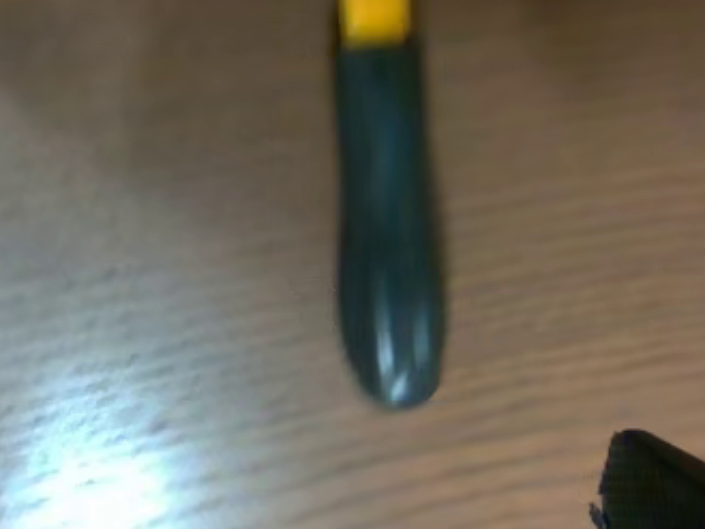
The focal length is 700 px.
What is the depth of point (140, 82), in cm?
13.7
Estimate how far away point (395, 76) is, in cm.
12.7
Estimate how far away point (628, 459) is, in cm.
8.9
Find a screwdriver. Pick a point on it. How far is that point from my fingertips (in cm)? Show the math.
Where the fingertips would meet: at (260, 490), depth ≈ 9.5 cm
Screwdriver: at (388, 236), depth ≈ 13.3 cm
Ahead = object depth − fingertip depth = 13.3 − 9.5 = 3.8 cm
Right of the fingertips ≈ 2.5 cm
Down from the fingertips ≈ -3.4 cm
Straight-line distance = √(ahead² + right² + down²) = √(3.8² + 2.5² + (-3.4)²) = 5.7 cm
